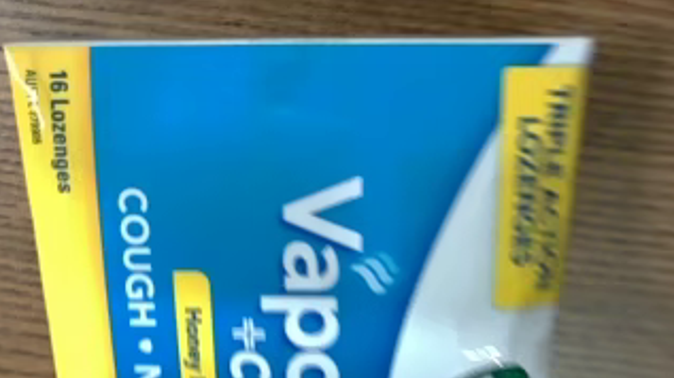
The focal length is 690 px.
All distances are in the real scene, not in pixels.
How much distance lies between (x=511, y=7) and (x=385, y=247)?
50 millimetres

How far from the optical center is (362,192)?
3.82 inches

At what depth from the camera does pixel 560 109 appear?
0.10m

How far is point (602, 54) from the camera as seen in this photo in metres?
0.12

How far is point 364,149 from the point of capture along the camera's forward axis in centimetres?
9.6

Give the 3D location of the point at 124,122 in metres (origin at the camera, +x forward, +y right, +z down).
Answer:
(0.097, -0.030, -0.009)

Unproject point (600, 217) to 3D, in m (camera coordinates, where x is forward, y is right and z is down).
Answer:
(0.128, 0.049, 0.005)

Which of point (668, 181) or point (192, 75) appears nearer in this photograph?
point (192, 75)

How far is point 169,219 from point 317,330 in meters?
0.03

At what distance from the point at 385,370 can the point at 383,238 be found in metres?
0.02

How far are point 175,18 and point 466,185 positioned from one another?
0.198 feet

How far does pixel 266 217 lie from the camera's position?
98 millimetres

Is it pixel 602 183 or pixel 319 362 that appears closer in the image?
pixel 319 362

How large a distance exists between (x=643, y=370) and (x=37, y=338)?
121mm

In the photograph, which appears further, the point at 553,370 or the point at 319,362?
the point at 553,370

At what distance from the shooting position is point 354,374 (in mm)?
103

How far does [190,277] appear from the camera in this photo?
101mm

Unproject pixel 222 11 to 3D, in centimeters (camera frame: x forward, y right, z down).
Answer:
(12.1, -2.0, -3.1)

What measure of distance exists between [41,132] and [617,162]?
0.10 meters

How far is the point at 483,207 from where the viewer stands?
3.81 inches

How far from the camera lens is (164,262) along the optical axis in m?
0.10
